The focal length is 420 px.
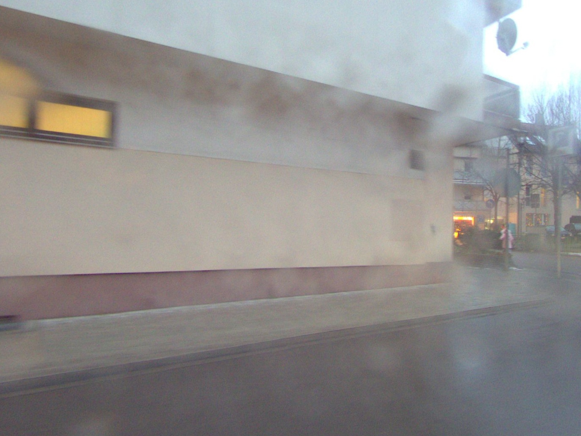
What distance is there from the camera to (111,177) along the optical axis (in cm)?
648

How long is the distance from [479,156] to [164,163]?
4267cm

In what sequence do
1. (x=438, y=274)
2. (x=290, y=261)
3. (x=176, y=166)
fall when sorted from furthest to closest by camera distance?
(x=438, y=274), (x=290, y=261), (x=176, y=166)

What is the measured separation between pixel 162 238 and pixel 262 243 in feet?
5.76

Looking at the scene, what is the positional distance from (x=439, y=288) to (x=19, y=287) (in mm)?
7578

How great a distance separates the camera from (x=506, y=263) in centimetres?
1289

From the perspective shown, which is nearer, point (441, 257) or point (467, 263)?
point (441, 257)

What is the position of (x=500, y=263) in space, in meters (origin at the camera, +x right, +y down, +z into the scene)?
(6.79, 1.40, 13.16)

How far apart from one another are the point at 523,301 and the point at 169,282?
21.2 ft

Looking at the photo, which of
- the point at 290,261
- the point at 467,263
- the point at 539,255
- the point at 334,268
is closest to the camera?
the point at 290,261

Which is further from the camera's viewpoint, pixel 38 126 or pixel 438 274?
pixel 438 274

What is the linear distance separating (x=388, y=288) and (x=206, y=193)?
4258 mm

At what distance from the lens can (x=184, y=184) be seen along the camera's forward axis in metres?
7.02

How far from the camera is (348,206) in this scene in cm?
859

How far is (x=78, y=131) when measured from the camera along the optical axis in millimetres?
6369

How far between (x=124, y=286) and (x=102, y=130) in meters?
2.32

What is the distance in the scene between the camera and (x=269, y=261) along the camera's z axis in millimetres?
7738

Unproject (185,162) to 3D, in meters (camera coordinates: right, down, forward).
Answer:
(-1.72, -0.88, 7.03)

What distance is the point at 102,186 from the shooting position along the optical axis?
6.41m

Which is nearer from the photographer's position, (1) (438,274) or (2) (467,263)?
(1) (438,274)

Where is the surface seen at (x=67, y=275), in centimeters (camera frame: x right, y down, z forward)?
(-321, 80, 625)

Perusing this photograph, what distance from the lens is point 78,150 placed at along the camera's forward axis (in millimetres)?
6281

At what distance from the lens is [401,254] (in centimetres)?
927
